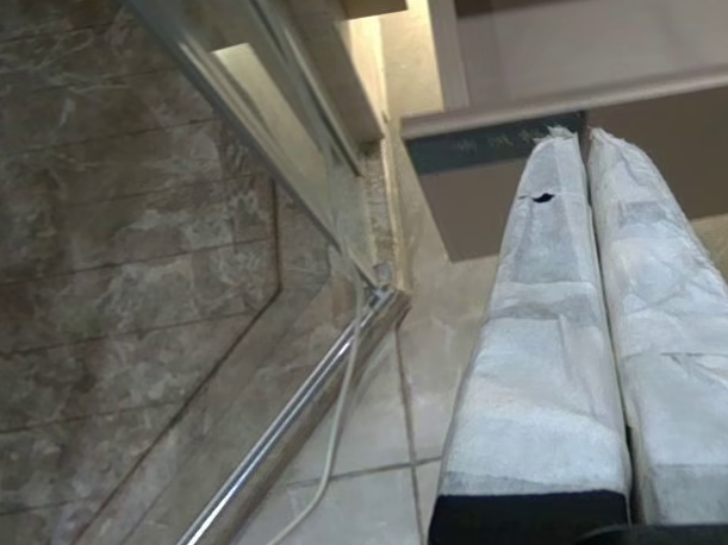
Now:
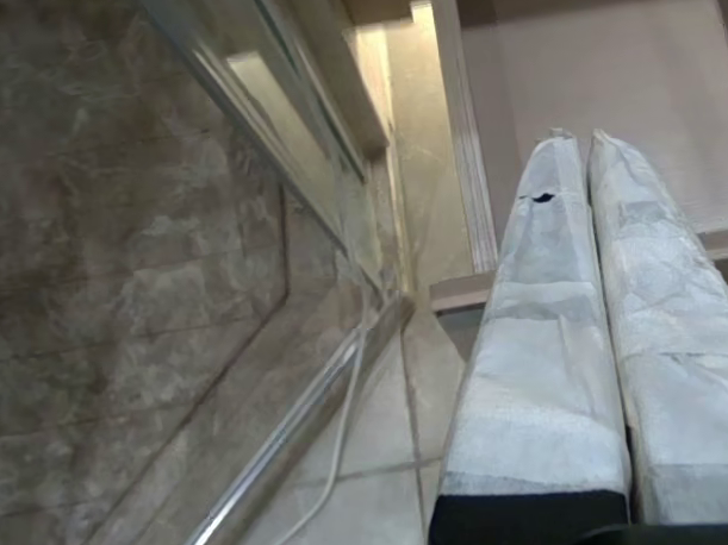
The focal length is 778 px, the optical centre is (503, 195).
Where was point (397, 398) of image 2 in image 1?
[392, 395]
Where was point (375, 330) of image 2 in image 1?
[370, 326]
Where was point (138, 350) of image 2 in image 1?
[127, 347]
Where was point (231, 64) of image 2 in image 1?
[219, 56]
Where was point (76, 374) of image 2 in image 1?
[63, 371]
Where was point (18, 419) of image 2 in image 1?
[4, 418]
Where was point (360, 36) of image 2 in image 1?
[354, 27]
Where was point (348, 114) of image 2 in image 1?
[341, 106]
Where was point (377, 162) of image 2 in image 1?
[371, 155]
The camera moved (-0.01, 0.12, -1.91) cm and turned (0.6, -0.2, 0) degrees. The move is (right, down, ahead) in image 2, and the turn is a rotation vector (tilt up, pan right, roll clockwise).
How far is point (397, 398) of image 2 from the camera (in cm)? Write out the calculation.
In image 1: (392, 395)
Lens distortion: small
With the camera's turn undone = (392, 395) rotated by (-0.6, 0.2, 0) degrees = (394, 404)
Disparity in y = 404 - 398 = 6 px, too small to triangulate
Depth by eye ≈ 80.2 cm
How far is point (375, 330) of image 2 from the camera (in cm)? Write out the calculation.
In image 1: (370, 326)
Lens distortion: small
With the camera's turn undone = (370, 326) rotated by (-0.6, 0.2, 0) degrees = (373, 334)
Disparity in y = 334 - 330 = 4 px, too small to triangulate
Depth by eye ≈ 79.7 cm
